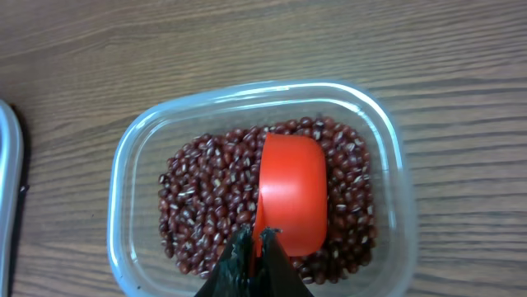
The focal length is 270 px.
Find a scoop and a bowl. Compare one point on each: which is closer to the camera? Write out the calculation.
Scoop: at (291, 211), depth ≈ 11.6 cm
Bowl: at (260, 103), depth ≈ 14.8 cm
Depths: 11.6 < 14.8
Closer: scoop
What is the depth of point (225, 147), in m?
0.172
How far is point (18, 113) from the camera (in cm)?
30.1
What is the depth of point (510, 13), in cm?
18.3
